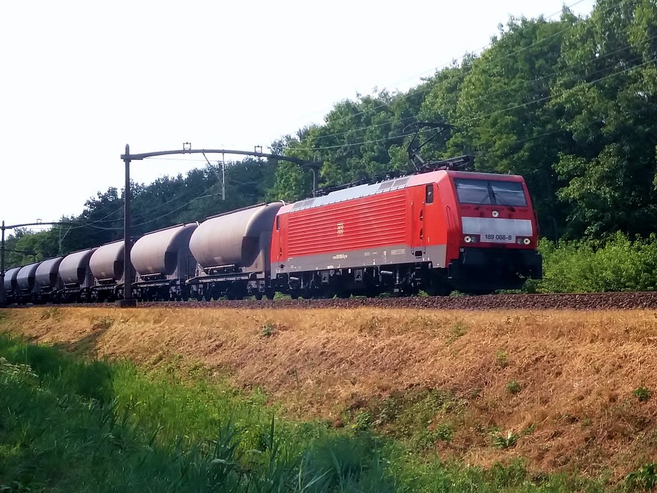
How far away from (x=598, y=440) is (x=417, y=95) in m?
50.5

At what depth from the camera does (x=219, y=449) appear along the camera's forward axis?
828cm

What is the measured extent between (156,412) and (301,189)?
46.8 m

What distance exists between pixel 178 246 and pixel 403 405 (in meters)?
24.9

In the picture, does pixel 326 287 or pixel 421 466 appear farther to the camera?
pixel 326 287

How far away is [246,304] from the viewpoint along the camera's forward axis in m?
24.6

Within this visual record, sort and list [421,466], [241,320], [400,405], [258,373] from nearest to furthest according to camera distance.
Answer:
[421,466]
[400,405]
[258,373]
[241,320]

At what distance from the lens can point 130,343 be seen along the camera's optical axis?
2164cm

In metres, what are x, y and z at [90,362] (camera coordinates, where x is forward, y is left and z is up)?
(18.88, 5.67, -2.77)

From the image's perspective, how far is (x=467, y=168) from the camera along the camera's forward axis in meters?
22.0

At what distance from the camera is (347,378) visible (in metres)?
13.2

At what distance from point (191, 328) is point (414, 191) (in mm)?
6661

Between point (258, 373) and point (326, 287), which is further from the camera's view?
point (326, 287)

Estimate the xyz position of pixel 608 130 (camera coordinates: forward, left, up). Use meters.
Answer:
(33.62, -11.91, 4.95)

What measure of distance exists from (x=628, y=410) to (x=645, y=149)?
90.4ft

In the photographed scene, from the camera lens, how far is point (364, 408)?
1203 centimetres

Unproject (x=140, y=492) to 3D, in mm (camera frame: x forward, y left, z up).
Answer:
(6455, 1529, -2002)

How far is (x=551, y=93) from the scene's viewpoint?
37505 mm

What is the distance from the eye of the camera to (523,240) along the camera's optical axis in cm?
1955

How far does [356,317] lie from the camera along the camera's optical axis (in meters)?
15.4

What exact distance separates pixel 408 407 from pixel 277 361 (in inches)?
171

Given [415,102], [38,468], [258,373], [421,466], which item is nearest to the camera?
[38,468]

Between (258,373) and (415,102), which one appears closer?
(258,373)
